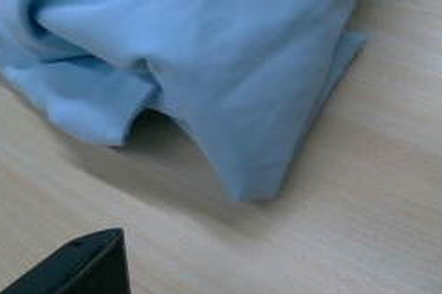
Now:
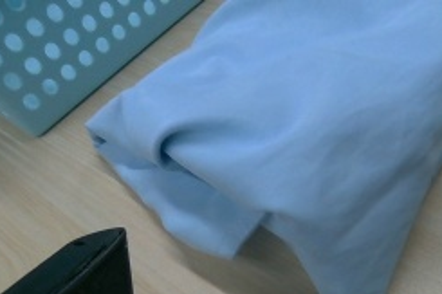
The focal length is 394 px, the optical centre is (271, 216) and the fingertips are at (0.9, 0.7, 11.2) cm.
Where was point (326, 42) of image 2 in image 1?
out of view
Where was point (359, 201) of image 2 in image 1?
[246, 53]
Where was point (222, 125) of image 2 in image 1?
out of view
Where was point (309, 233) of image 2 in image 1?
[187, 84]
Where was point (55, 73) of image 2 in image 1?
out of view
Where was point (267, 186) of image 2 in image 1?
[136, 30]
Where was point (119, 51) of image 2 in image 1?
out of view
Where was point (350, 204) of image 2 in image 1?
[236, 56]
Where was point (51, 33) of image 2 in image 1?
out of view
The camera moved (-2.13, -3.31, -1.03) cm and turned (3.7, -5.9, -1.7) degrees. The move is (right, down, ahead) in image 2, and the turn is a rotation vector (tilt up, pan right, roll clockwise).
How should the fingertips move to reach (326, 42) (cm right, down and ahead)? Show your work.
Match in image 1: out of view, so can't triangulate
Estimated depth ≈ 17.4 cm
Right of the camera = (x - centre x) * depth / focal length = (326 - 271) * 17.4 / 394 = 2.4 cm
Down from the camera = (y - centre y) * depth / focal length = (42 - 216) * 17.4 / 394 = -7.7 cm
From the fingertips = (right, down, depth) - fingertips = (2.4, -7.7, 17.4) - (0.9, 0.7, 11.2) = (1.5, -8.4, 6.2) cm
Between the fingers? no
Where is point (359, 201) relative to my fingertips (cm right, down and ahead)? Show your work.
Match in image 1: (246, 53)
Lens distortion: small
Without the rotation = (246, 53) rotated by (-3.7, 5.9, 1.7) degrees = (291, 82)
Parallax in y = 82 - 201 = -119 px
Pixels from centre = 82 - 216 = -134 px
Depth = (focal length * move down - pixels from centre * move ahead) / parallax = (394 * (-3.31) - (-134) * (-1.03)) / (-119) = (-1304.14 - 138.02) / (-119) = -1442.16 / (-119) = 12.1 cm
Right of the camera = (x - centre x) * depth / focal length = (359 - 271) * 12.1 / 394 = 2.7 cm
Down from the camera = (y - centre y) * depth / focal length = (201 - 216) * 12.1 / 394 = -0.5 cm
From the fingertips = (right, down, depth) - fingertips = (2.7, -0.5, 12.1) - (0.9, 0.7, 11.2) = (1.8, -1.2, 0.9) cm
Between the fingers? maybe
